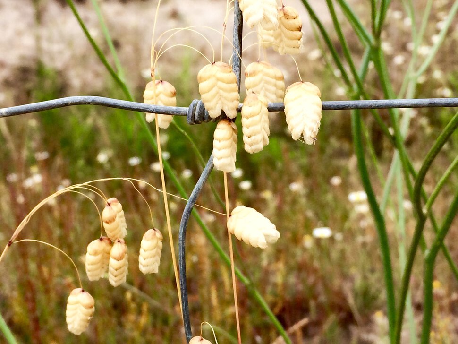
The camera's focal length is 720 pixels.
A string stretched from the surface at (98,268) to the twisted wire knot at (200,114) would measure 2 inches.
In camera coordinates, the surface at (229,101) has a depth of 6 inches.
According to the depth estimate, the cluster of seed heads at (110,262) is 7 inches from the camera.
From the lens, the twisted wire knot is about 6 inches away.
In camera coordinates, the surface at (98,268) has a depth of 7 inches.
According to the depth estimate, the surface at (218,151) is 6 inches from the camera.
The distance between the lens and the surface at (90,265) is 7 inches.
